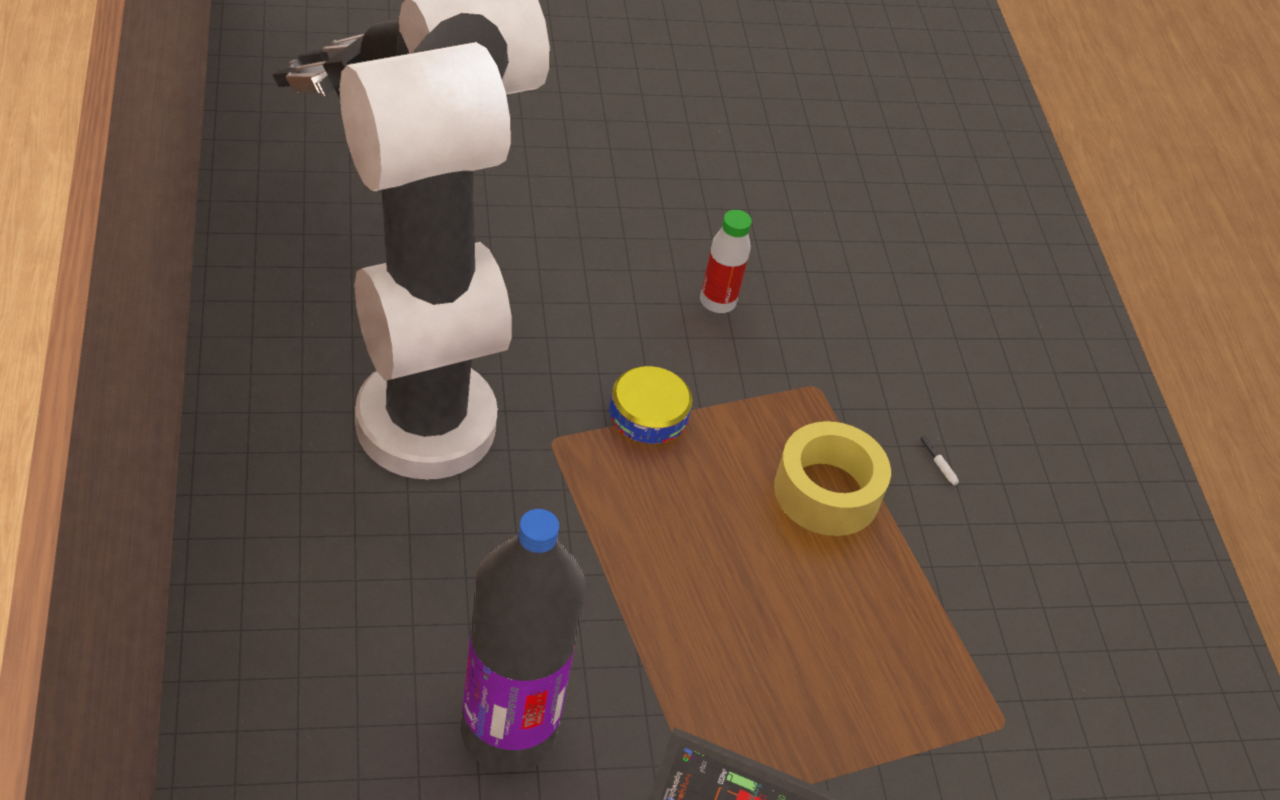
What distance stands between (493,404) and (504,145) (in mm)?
343

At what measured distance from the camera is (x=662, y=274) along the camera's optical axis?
75.84 inches

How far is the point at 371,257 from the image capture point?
1.882 metres

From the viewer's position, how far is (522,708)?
1407 mm

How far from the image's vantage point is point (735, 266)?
6.048 ft

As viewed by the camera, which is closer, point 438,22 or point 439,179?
point 439,179

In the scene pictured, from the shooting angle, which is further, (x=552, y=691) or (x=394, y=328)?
(x=394, y=328)

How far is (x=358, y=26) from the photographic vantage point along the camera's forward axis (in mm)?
2147

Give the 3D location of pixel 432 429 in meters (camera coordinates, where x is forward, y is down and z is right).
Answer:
(1.674, 0.029, -0.207)

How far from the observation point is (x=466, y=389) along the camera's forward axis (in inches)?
65.61

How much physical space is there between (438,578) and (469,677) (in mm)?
206

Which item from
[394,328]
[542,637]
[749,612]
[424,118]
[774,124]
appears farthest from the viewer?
[774,124]

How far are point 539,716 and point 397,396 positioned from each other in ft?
1.264

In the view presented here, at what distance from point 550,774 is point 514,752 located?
5.0 centimetres

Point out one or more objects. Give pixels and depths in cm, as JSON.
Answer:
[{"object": "plug", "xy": [940, 462], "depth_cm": 178.5}]

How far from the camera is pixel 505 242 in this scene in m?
1.926

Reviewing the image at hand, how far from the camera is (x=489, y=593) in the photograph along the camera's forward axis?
1.320 meters

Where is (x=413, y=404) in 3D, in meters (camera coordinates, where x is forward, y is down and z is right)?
(1.646, 0.004, -0.222)
